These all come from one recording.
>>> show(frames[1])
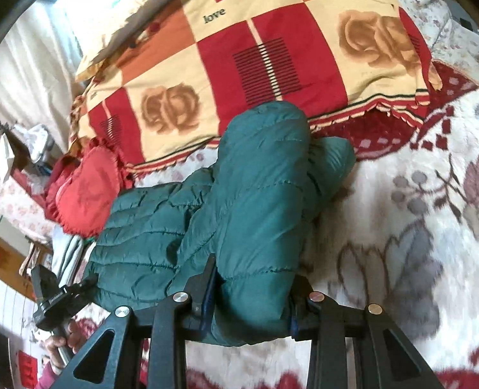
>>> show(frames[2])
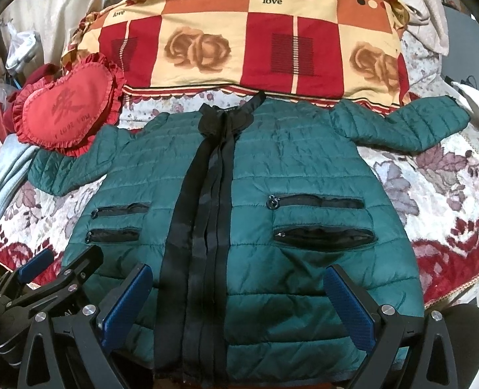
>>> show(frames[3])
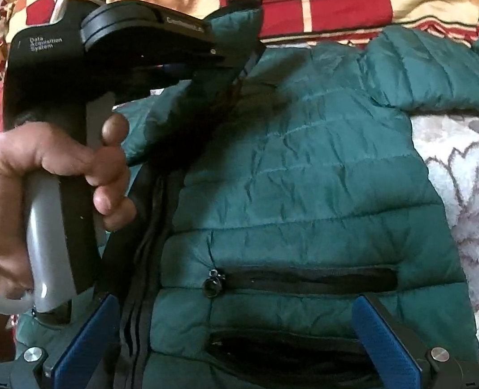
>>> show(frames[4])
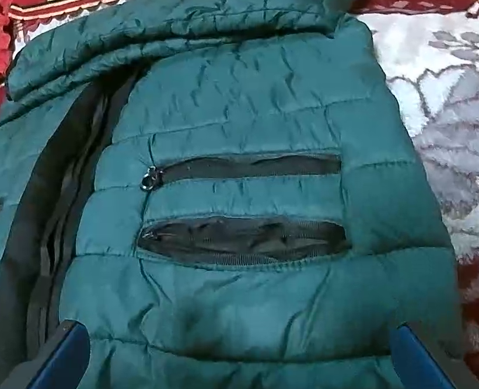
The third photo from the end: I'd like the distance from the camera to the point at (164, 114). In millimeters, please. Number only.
487

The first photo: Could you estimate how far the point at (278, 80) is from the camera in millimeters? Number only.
347

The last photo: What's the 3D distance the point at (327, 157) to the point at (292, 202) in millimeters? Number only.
33

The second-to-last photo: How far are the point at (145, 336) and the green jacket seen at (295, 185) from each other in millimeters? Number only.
150

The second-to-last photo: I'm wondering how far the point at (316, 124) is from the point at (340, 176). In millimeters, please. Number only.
68

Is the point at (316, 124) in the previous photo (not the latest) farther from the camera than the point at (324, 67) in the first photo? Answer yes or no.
no

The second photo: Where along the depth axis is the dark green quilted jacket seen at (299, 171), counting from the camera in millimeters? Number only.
250

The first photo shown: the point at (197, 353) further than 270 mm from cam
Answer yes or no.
no

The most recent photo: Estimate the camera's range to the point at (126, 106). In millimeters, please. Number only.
277

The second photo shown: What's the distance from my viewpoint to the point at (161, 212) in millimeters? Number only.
229

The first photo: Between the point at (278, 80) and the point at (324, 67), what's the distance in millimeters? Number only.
99

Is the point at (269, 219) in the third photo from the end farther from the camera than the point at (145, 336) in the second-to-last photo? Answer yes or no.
yes

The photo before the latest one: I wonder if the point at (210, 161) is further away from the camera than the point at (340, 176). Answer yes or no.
yes

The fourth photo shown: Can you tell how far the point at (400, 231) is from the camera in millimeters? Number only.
148

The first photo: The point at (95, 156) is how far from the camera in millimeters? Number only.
593

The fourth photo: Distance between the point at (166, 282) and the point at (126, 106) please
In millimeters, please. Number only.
165

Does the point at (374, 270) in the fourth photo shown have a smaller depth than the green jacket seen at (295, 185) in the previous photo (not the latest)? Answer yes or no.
yes

